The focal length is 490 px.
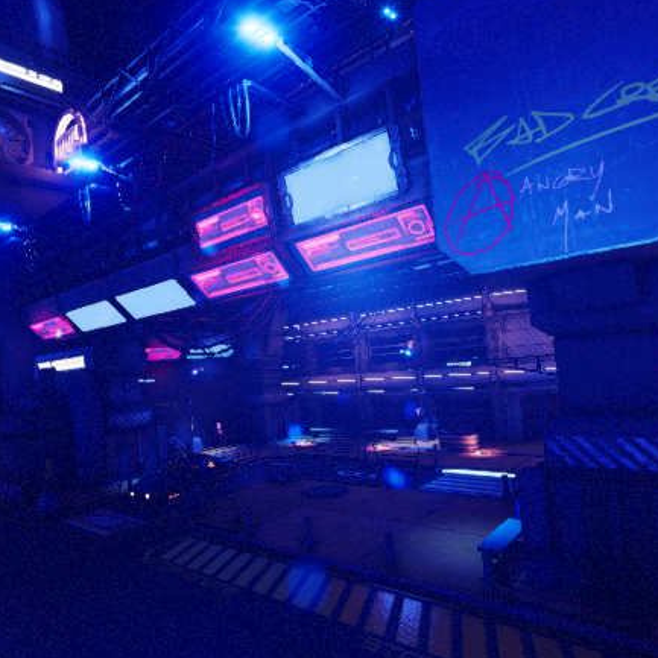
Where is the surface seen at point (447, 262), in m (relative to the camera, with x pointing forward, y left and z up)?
(24.87, -5.77, 3.25)

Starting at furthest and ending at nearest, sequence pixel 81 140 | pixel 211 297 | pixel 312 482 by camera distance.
pixel 81 140
pixel 312 482
pixel 211 297

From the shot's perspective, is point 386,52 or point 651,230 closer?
point 651,230

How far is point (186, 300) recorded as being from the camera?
59.9ft

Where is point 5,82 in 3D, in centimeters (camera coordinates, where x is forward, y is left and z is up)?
(2771, 1915, 1448)

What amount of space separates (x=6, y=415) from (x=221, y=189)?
794 inches

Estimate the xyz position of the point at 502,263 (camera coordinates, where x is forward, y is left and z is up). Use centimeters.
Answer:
(1013, -342, 128)

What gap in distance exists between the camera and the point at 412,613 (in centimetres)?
1132

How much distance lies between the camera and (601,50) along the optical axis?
915cm

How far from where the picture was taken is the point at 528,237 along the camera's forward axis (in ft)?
32.3

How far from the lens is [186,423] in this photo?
116 feet

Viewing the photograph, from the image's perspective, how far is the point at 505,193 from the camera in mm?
10099

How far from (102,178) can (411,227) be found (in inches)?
1183

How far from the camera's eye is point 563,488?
1173 cm

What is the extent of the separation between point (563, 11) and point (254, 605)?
1445 centimetres

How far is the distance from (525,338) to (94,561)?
25.8 metres

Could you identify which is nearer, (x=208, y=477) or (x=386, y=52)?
(x=386, y=52)

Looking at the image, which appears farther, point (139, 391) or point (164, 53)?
point (139, 391)

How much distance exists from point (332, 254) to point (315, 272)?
101cm

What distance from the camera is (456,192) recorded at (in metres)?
10.7

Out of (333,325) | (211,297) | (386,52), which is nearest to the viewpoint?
(386,52)

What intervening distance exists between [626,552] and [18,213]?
102 ft

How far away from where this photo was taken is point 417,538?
15426 millimetres
